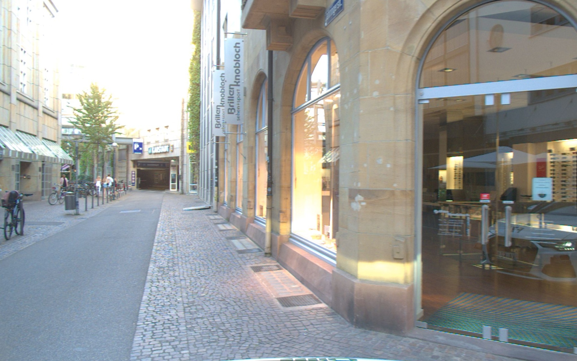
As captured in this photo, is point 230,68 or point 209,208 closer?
point 230,68

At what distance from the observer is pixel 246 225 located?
12539mm

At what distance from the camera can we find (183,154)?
42580 millimetres

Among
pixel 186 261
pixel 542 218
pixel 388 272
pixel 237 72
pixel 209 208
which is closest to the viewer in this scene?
pixel 542 218

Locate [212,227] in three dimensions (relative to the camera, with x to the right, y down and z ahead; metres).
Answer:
(-2.39, 1.41, 14.37)

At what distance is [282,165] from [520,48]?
4153 mm

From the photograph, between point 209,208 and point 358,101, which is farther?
point 209,208

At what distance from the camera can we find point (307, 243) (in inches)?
301

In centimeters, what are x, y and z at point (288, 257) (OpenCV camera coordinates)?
(-9, 127, 809)

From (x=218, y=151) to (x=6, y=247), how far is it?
10426mm

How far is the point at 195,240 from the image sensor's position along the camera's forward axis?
38.4 feet

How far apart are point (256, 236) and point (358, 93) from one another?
21.8 feet

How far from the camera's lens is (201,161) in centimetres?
3238

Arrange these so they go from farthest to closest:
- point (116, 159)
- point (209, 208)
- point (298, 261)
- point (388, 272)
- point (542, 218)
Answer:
point (116, 159) → point (209, 208) → point (298, 261) → point (388, 272) → point (542, 218)

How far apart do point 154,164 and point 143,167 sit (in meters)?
1.23

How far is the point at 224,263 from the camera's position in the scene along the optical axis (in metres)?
8.57

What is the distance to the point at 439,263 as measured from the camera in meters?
8.43

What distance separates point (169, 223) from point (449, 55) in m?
11.7

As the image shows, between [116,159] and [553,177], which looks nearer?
[553,177]

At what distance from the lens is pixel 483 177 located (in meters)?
18.9

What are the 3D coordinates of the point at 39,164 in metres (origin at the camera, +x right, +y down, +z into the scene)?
(-15.73, -0.75, 30.13)

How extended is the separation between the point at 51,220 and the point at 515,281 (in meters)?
16.9

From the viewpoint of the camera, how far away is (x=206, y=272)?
7697 mm
